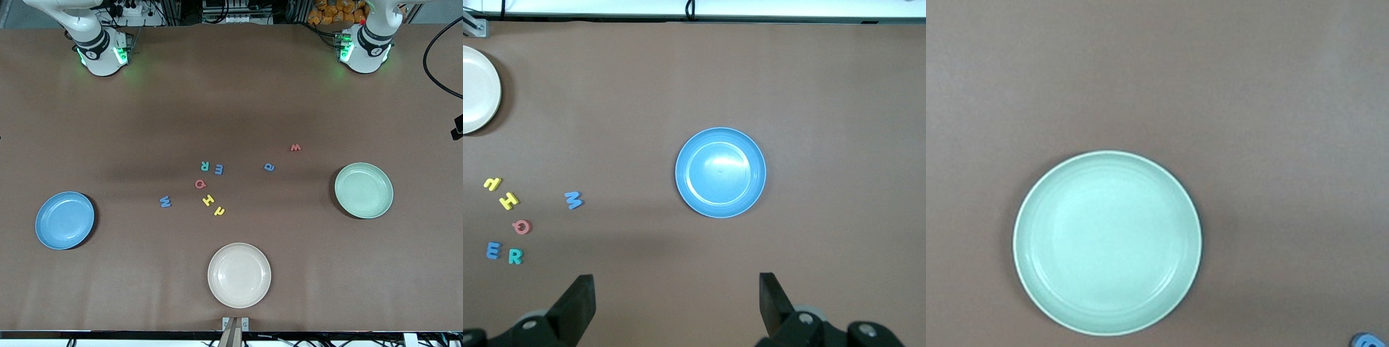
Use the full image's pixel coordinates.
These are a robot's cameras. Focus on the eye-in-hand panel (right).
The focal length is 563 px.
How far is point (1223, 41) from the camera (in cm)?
59.1
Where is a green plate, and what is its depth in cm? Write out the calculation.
Location: (1109, 243)
Endpoints: (1041, 309), (1173, 177)
Apparent size = √((1173 - 1041)² + (309 - 177)²) = 187 px
Actual size ≈ 20.2 cm
Distance from the camera = focal length × actual size / apparent size = 563 × 20.2 / 187 = 60.8 cm
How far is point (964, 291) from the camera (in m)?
0.626
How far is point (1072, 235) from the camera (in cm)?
61.5
